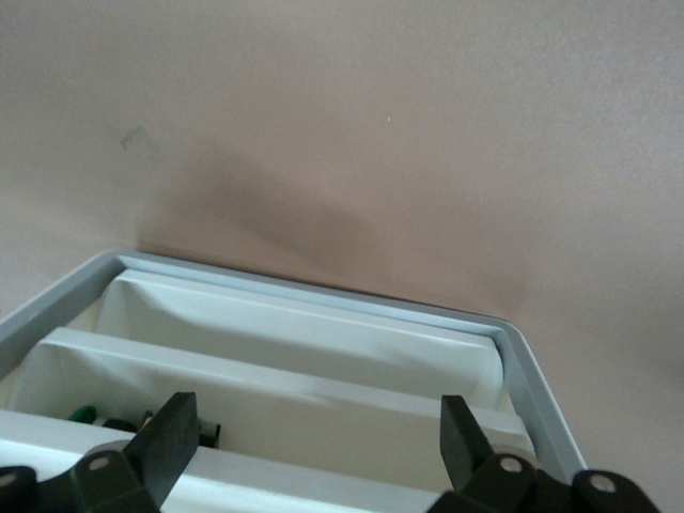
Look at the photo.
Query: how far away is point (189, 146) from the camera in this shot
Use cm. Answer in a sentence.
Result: From the lens, point (189, 146) is about 25.0 centimetres away.
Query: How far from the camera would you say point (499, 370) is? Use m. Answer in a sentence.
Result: From where the picture was taken, point (499, 370) is about 0.258 metres away.
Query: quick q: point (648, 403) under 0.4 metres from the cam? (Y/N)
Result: Y
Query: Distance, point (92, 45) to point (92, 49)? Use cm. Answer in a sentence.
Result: The real-world distance between point (92, 45) and point (92, 49) is approximately 0.2 centimetres.
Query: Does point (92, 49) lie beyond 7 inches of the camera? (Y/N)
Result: Y
